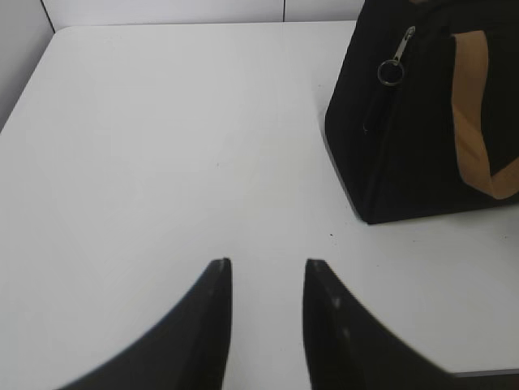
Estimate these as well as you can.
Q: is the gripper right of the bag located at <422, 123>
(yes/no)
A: no
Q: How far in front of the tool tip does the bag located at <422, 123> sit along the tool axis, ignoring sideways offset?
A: about 250 millimetres
